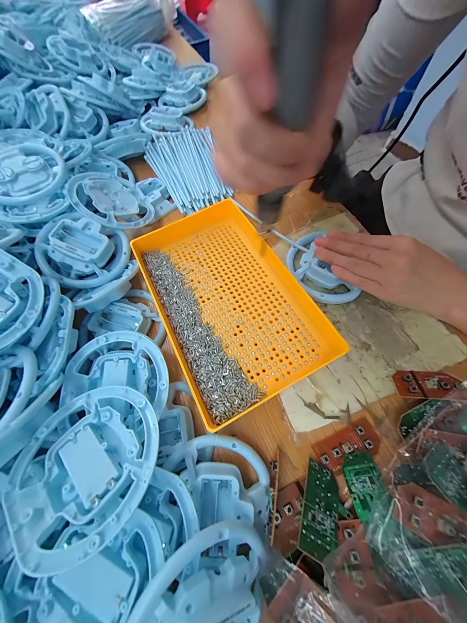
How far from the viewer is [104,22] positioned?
56.7 cm

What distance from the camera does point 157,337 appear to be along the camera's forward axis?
0.850ft

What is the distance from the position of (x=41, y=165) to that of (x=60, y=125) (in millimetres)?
151

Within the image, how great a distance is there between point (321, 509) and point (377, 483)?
0.176 feet

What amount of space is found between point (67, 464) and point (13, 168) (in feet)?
1.20

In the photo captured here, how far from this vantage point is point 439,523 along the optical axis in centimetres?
15.5

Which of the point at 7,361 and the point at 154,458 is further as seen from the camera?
the point at 7,361

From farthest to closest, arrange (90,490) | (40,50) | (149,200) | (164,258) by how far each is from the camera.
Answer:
1. (40,50)
2. (149,200)
3. (164,258)
4. (90,490)

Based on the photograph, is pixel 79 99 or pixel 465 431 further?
pixel 79 99

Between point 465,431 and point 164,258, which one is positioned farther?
point 164,258

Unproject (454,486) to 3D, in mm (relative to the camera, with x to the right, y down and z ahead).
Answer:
(168, 133, 166)

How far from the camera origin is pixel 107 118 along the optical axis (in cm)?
43.5

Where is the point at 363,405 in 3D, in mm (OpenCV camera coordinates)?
(129, 93, 217)

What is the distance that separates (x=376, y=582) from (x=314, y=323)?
19.8cm

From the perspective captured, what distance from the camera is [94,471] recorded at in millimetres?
159

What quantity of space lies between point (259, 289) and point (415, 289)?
0.16m

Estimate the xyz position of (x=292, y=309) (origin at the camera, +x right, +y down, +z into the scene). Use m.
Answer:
(0.068, -0.003, 0.253)

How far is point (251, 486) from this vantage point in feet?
0.62

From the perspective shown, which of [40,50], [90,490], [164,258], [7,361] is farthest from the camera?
[40,50]

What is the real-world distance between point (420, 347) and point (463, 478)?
113 mm

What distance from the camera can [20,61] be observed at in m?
0.39

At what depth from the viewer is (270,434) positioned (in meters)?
0.21

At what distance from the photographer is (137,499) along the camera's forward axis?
0.14m
